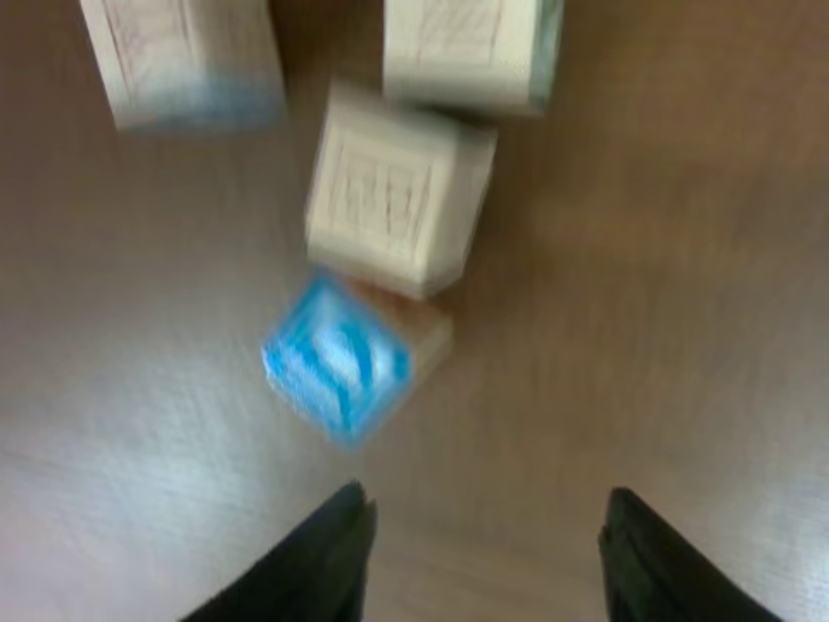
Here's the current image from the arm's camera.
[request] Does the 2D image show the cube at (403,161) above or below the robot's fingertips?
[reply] above
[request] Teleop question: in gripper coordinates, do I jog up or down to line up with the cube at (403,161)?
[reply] up
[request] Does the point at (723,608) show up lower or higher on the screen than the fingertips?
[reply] lower
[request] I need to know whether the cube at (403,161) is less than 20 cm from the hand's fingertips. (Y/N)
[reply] Y
